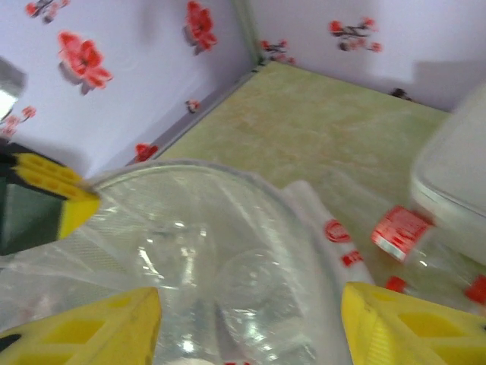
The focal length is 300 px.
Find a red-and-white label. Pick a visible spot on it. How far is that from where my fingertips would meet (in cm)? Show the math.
Where the fingertips would meet: pixel (250, 299), depth ≈ 9.3 cm
Red-and-white label: pixel (397, 233), depth ≈ 35.6 cm
Ahead = object depth - fingertip depth = 35.6 - 9.3 = 26.3 cm
Right of the fingertips ≈ 18.3 cm
Down from the fingertips ≈ 2.5 cm
Distance = √(ahead² + right² + down²) = √(26.3² + 18.3² + 2.5²) = 32.1 cm
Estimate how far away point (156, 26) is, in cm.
63.6
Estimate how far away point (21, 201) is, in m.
0.188
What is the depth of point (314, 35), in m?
0.637
